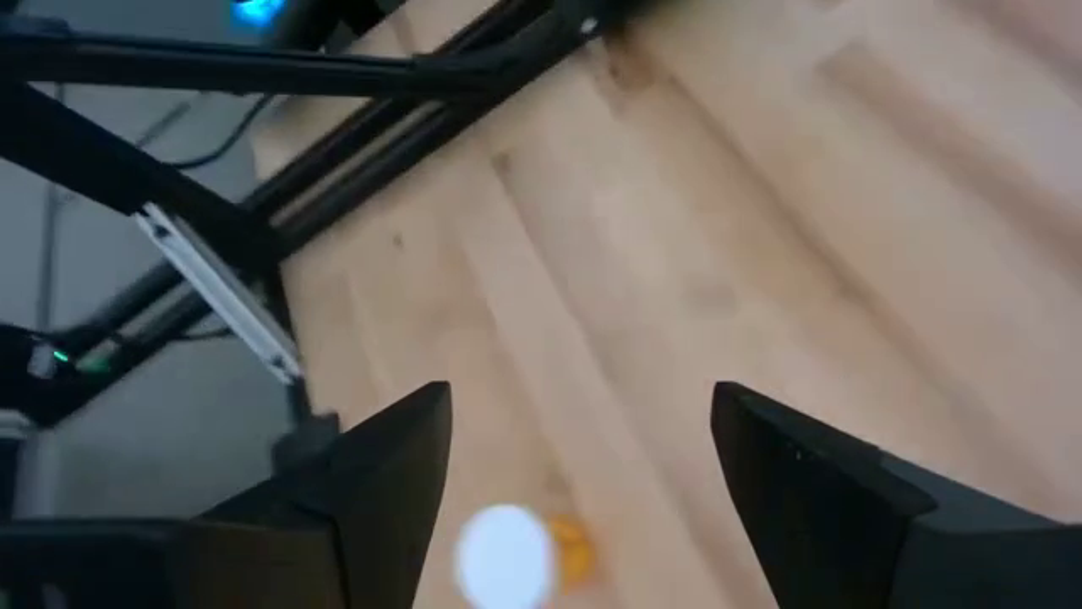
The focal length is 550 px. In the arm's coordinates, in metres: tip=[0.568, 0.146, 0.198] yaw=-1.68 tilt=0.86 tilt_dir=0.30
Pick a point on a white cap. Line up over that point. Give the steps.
White cap: at (504, 552)
Going straight down, the gripper lands at: (722, 489)
Error right in the picture: about -0.086 m
Error up in the picture: about -0.030 m
Picture right, in the arm's axes = (cos(yaw), sin(yaw)) = (cos(-1.68), sin(-1.68)) = (-0.109, -0.994)
Picture up, in the arm's axes = (-sin(yaw), cos(yaw)) = (0.994, -0.109)
Move = error right * picture right + error up * picture up = -0.086 * (-0.109, -0.994) + (-0.030) * (0.994, -0.109) = (-0.020, 0.089) m
Target = tip + move = (0.568, 0.146) + (-0.020, 0.089) = (0.548, 0.235) m
Length of the move = sqrt((-0.020)^2 + 0.089^2) = 0.091 m
Already lined up (within 0.02 m)? 0.091 >= 0.02, so no
